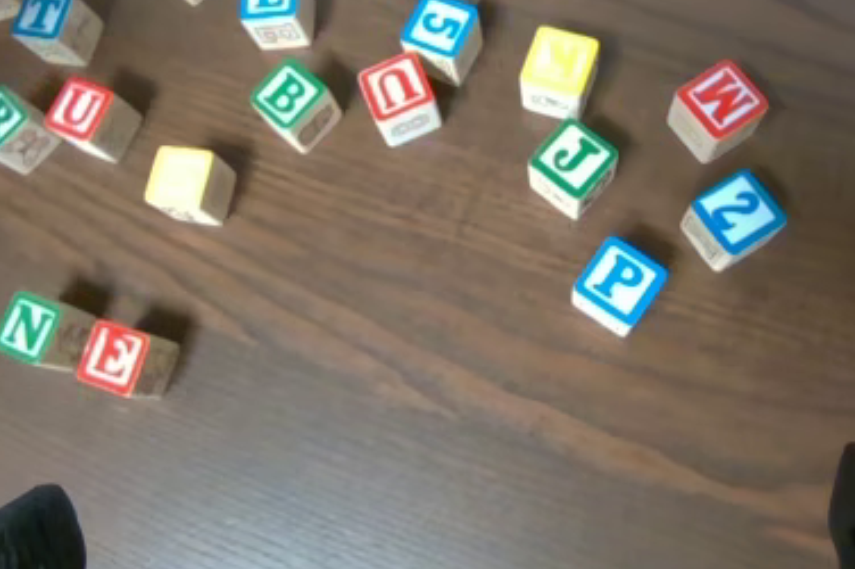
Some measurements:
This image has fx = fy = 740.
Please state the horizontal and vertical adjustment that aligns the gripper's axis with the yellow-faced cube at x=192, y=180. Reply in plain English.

Move 120 millimeters left and 43 millimeters down.

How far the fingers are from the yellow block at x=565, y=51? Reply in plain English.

approx 291 millimeters

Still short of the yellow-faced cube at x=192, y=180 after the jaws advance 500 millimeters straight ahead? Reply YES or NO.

NO

